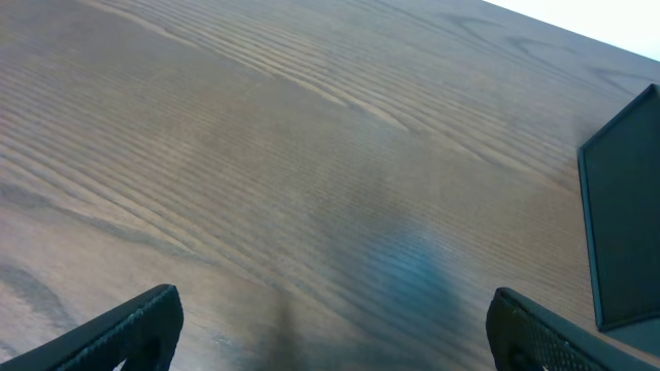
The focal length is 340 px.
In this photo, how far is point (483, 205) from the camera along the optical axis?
0.269 m

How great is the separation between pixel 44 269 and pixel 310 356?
0.524 feet

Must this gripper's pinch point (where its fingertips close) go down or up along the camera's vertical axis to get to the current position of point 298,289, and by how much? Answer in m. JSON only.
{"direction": "down", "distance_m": 0.030}

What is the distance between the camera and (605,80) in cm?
42.4

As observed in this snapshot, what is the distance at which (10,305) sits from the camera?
0.177 meters

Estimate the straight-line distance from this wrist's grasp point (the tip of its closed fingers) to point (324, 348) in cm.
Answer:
11.1

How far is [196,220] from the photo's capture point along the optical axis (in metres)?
0.222

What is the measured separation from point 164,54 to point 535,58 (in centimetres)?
43.9

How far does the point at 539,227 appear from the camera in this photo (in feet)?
0.871

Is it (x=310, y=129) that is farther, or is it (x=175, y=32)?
(x=175, y=32)

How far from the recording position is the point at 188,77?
0.300 meters

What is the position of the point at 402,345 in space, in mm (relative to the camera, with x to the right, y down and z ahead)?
(41, 94, 197)

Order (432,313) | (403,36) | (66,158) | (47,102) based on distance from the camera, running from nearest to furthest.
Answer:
(432,313), (66,158), (47,102), (403,36)

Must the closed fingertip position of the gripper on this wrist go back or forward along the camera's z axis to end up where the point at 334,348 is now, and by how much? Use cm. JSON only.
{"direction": "forward", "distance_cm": 9.5}

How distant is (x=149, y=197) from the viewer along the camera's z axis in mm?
226

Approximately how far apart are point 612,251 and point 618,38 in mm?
442

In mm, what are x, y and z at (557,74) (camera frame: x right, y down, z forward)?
(280, -139, 413)

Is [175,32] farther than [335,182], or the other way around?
[175,32]

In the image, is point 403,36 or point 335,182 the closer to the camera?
point 335,182

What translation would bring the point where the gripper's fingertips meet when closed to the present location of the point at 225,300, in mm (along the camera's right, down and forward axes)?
(-62, 33, 101)

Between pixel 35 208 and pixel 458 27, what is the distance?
0.483 meters

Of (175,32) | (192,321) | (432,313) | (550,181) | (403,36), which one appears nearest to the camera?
(192,321)

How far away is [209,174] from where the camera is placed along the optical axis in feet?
0.800

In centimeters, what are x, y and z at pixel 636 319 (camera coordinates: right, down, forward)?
(18.4, 8.1, 20.0)

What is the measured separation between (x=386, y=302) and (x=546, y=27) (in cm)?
50.4

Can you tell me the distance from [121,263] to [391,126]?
0.233 m

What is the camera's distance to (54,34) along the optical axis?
30.4cm
